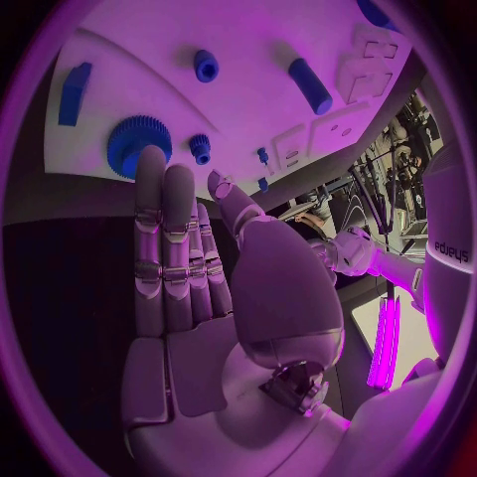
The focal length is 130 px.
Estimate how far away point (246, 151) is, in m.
0.179
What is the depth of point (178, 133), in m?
0.109
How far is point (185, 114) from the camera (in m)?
0.093
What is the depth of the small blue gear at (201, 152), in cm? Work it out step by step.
True size ≈ 2.6 cm
Endpoints: (196, 135), (205, 163)
Size in pixels = √((205 − 196)² + (163 − 135)²) = 29 px
Depth = focal length × true size ÷ size in pixels = 130 × 2.6 ÷ 29 = 11.7 cm
